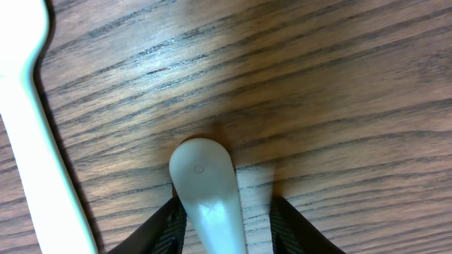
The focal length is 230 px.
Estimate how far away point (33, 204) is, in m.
0.093
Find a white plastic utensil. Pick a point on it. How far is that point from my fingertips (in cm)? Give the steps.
Where the fingertips would meet: at (223, 210), depth ≈ 9.5 cm
White plastic utensil: at (201, 168), depth ≈ 7.9 cm
Ahead = object depth - fingertip depth = 7.9 - 9.5 = -1.6 cm
Right of the fingertips ≈ -0.7 cm
Down from the fingertips ≈ -2.0 cm
Distance = sqrt(ahead^2 + right^2 + down^2) = sqrt((-1.6)^2 + (-0.7)^2 + (-2.0)^2) = 2.7 cm
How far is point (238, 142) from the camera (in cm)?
8.3
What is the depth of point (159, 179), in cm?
9.0
